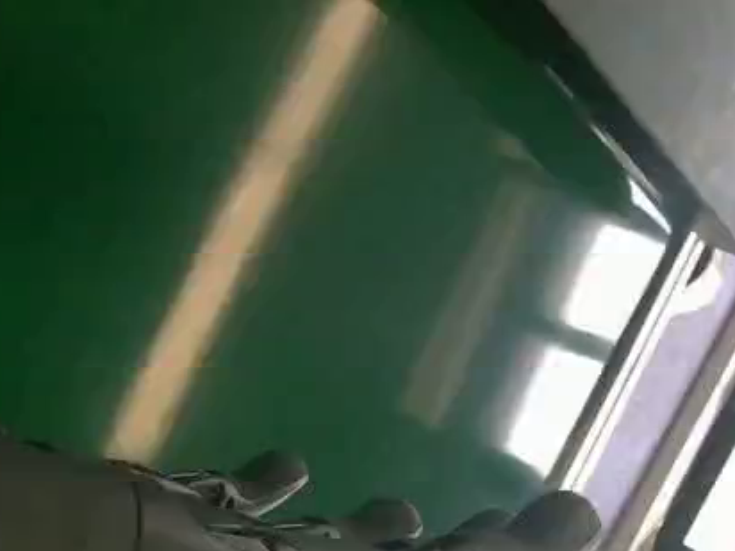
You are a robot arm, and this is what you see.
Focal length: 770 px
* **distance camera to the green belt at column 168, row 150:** 0.32 m
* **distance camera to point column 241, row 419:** 0.38 m
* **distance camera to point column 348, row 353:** 0.42 m
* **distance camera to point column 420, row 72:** 0.39 m
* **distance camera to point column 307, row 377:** 0.41 m
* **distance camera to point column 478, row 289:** 0.48 m
